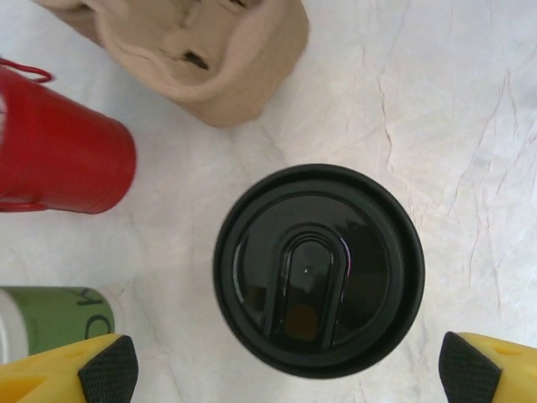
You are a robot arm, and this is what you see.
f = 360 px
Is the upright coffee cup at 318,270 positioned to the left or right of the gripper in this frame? right
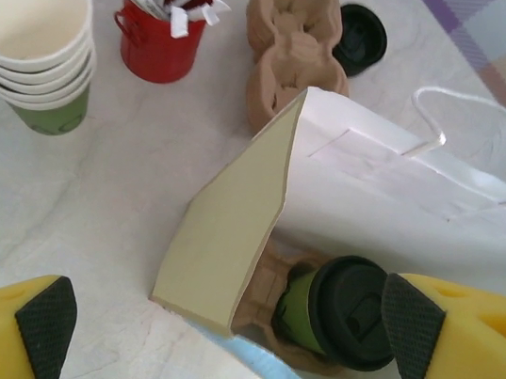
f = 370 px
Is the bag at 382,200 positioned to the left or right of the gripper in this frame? right
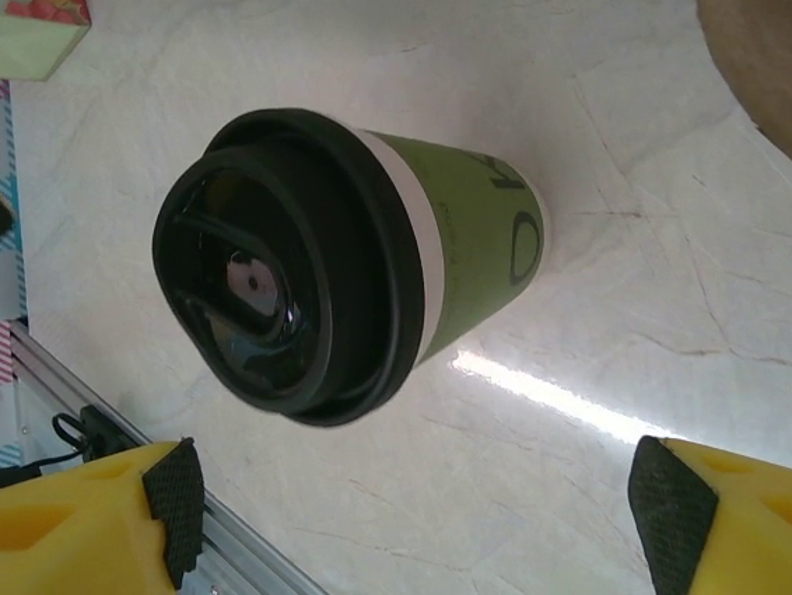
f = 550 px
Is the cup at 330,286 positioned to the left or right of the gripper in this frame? left
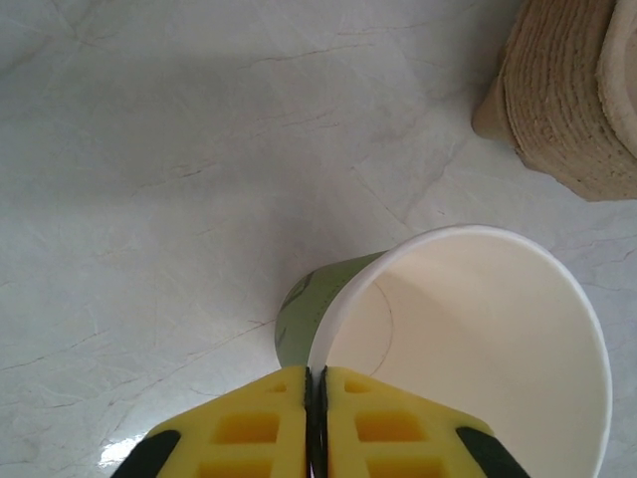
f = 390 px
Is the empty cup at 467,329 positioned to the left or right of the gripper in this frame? right
